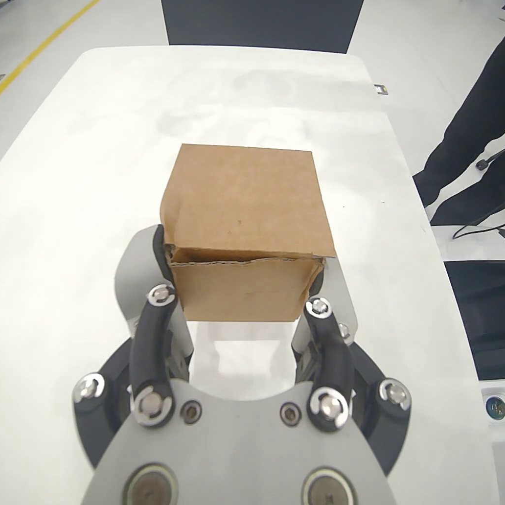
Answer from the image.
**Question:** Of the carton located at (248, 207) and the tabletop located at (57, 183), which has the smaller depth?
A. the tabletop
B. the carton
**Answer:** B. the carton

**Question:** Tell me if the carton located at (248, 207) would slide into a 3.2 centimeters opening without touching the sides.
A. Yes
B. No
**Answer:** B. No

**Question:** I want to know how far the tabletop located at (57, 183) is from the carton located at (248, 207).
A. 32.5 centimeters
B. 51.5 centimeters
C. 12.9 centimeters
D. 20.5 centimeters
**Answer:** A. 32.5 centimeters

